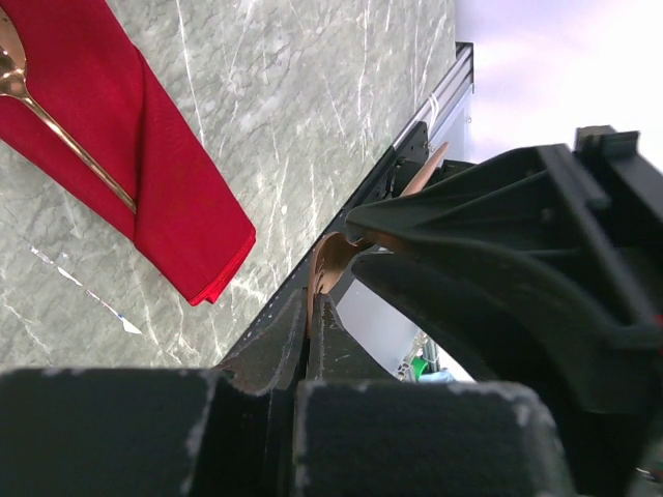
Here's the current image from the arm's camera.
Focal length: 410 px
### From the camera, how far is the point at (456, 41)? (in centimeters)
68.2cm.

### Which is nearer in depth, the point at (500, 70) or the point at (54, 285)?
The point at (54, 285).

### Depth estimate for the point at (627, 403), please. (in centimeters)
7.7cm.

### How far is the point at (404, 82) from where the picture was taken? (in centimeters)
53.3cm.

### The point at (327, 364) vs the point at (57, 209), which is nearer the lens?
The point at (327, 364).

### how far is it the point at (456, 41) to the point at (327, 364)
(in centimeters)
74.2cm.

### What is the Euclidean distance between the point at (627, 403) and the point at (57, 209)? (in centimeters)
28.0cm.

